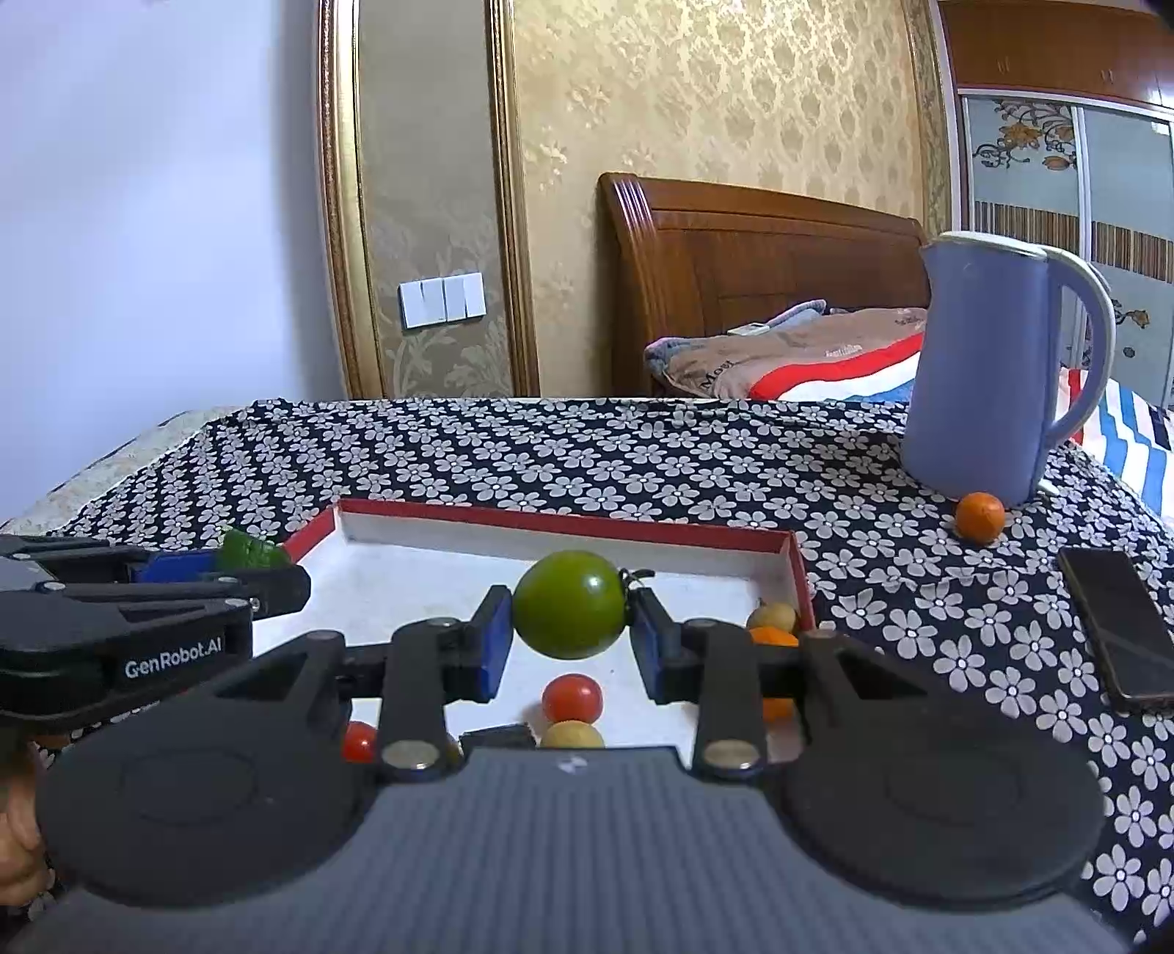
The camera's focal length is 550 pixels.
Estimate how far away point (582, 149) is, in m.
1.14
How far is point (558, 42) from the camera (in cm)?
100.7
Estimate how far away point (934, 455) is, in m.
0.42
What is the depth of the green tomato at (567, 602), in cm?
14.3
